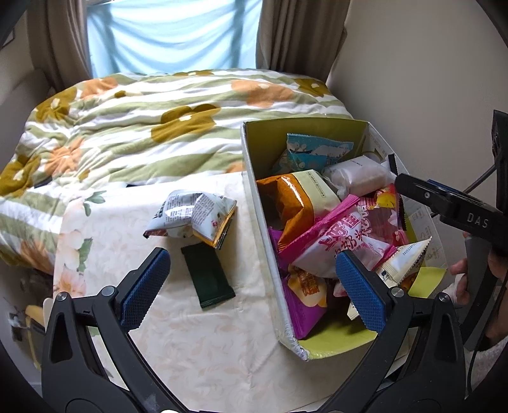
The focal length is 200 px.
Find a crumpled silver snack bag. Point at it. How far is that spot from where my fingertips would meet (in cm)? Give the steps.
Where the fingertips would meet: at (253, 245), depth ≈ 13.1 cm
Crumpled silver snack bag: at (190, 219), depth ≈ 23.6 cm
Ahead = object depth − fingertip depth = 23.6 − 13.1 = 10.5 cm
Right of the fingertips ≈ -7.9 cm
Down from the fingertips ≈ -0.3 cm
Straight-line distance = √(ahead² + right² + down²) = √(10.5² + (-7.9)² + (-0.3)²) = 13.1 cm
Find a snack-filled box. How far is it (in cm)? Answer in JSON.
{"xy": [264, 229], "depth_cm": 18.2}
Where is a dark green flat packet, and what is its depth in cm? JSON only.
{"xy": [208, 275], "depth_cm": 26.0}
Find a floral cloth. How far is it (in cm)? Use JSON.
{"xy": [197, 349], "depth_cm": 19.8}
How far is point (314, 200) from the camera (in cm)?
19.9
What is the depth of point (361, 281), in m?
0.079
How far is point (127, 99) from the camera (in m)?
0.709
